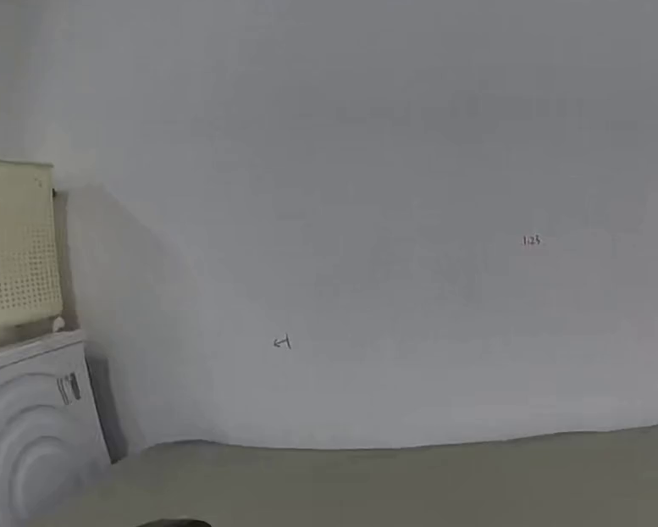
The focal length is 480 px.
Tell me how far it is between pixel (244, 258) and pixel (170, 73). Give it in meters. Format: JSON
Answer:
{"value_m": 0.59}
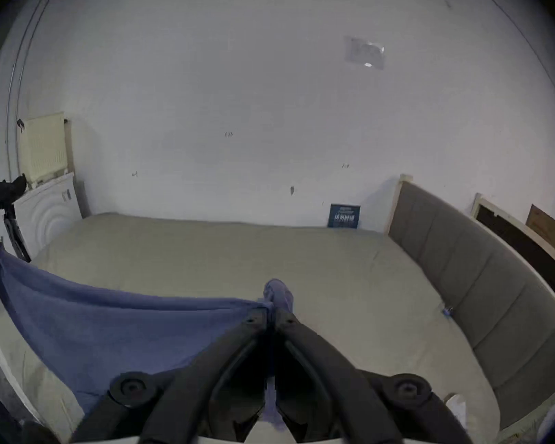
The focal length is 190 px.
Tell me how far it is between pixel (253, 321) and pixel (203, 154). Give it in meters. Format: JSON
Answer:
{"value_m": 1.01}
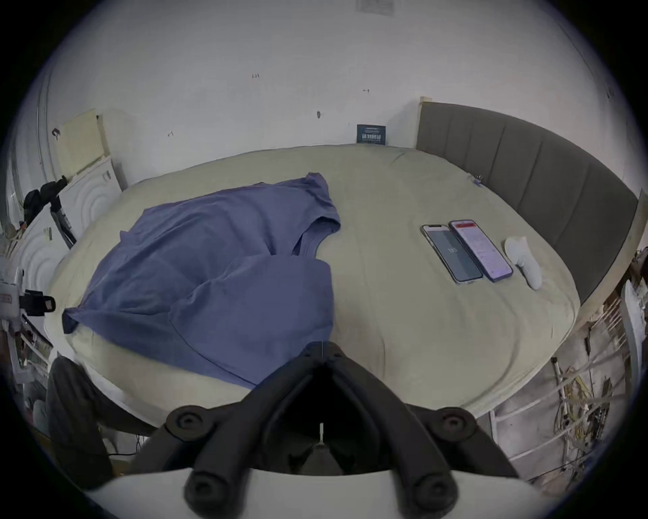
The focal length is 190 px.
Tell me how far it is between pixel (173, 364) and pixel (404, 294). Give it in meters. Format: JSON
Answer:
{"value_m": 0.32}
